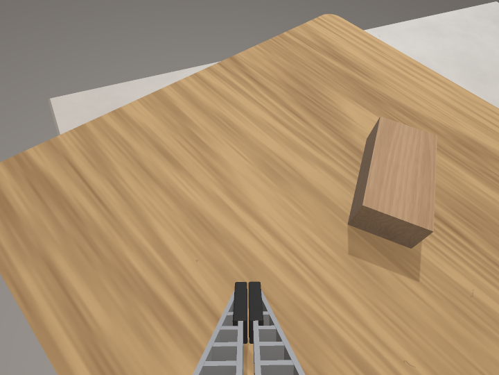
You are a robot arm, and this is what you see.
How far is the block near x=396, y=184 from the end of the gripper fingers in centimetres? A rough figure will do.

12

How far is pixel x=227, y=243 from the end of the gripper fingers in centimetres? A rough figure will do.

4

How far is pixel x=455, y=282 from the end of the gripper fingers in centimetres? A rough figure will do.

14

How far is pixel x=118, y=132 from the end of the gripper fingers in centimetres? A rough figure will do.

16

